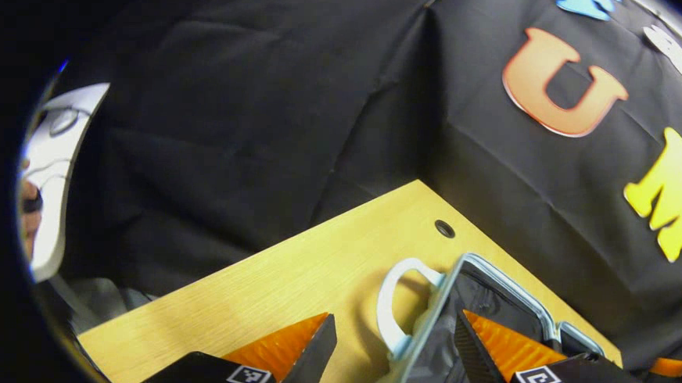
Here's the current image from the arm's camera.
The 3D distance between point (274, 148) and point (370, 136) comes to 26.1 centimeters.
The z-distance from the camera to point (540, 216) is 45.2 centimeters.
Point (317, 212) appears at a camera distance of 78.9 centimeters.
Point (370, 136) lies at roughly 67.3 centimeters from the camera.
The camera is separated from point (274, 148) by 63.6 centimeters.
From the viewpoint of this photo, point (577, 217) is 38.9 centimeters away.
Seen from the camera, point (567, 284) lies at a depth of 41.3 centimeters.
